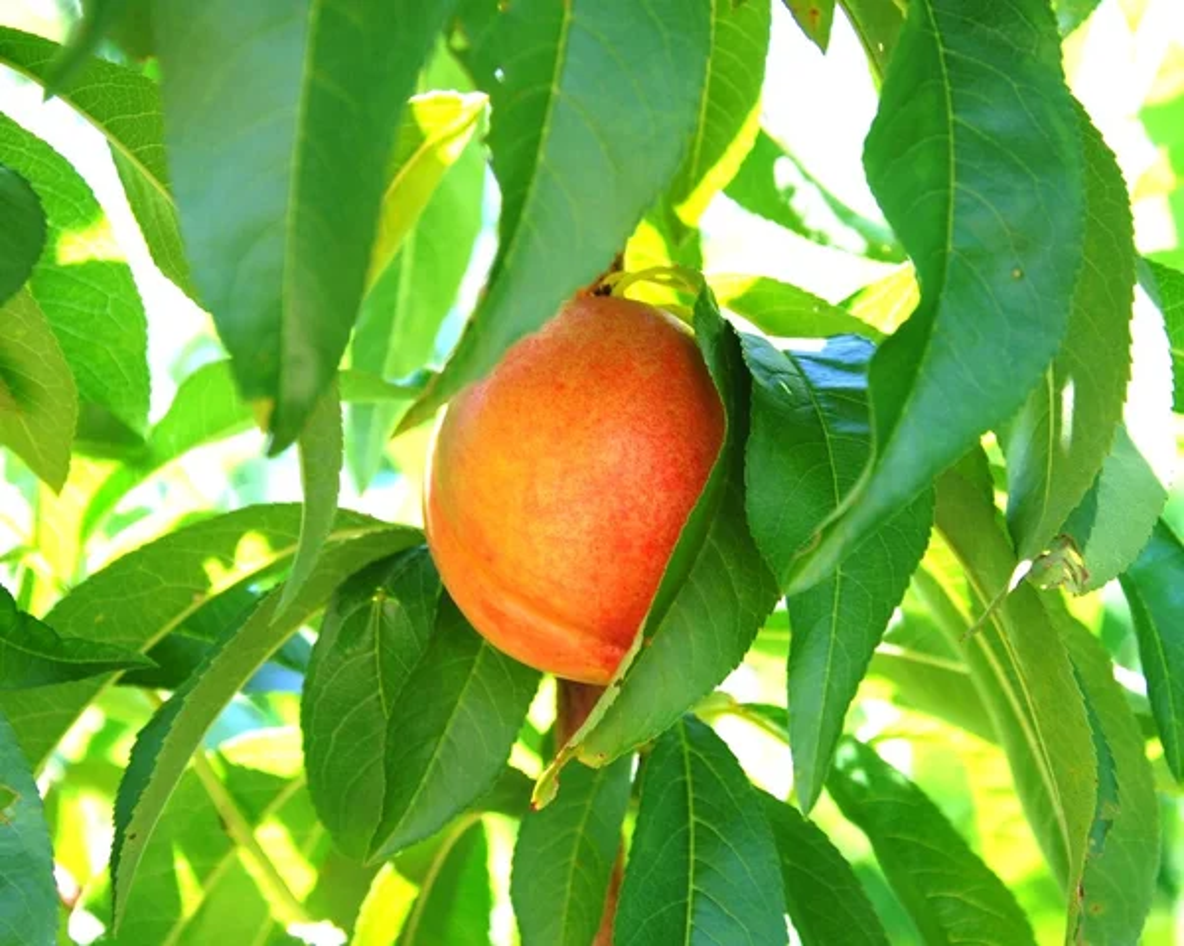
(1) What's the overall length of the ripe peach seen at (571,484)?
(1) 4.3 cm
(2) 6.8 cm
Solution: (2) 6.8 cm
